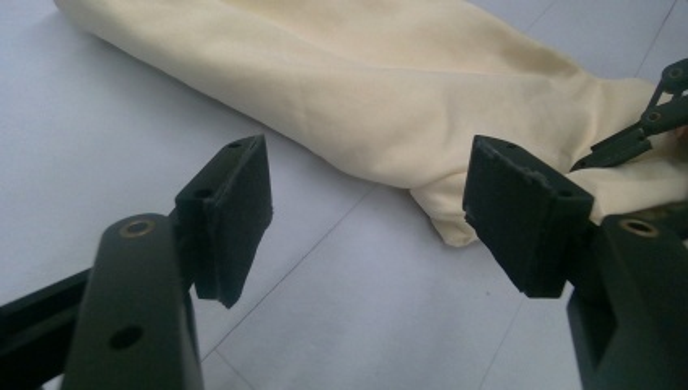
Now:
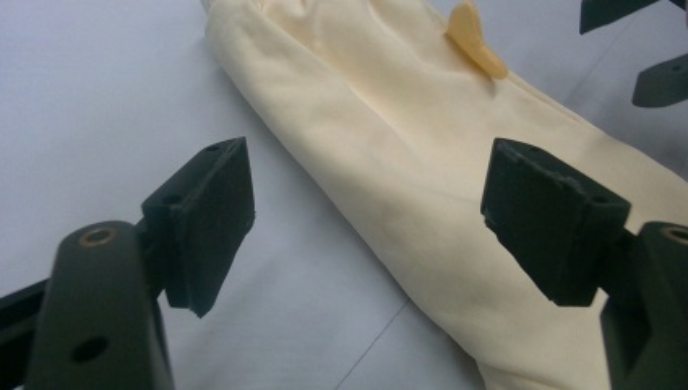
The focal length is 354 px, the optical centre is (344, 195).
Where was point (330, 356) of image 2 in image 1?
[258, 274]
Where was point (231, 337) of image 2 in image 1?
hidden
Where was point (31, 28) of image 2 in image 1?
out of view
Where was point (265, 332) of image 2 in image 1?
hidden
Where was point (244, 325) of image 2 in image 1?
hidden
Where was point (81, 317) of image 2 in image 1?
on the gripper
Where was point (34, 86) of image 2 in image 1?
out of view
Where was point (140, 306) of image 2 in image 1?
on the gripper
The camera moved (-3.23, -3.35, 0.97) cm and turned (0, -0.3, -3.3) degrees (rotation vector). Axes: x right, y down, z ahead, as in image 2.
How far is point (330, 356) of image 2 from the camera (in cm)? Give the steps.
In image 1: (258, 274)
Lens distortion: small
Without the rotation = (258, 274) rotated by (0, 0.3, 3.3) degrees = (256, 269)
Shift in y = 269 - 356 = -87 px
Pixels from centre = 269 - 195 = 74 px
Depth = (focal length · move down - pixels from centre · move ahead) / shift = (354 · (-3.35) - 74 · 0.97) / (-87) = (-1185.9 - 71.78) / (-87) = -1257.68 / (-87) = 14.5 cm
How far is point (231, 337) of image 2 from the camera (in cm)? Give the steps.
In image 1: hidden, so can't triangulate
Depth by eye ≈ 13.7 cm
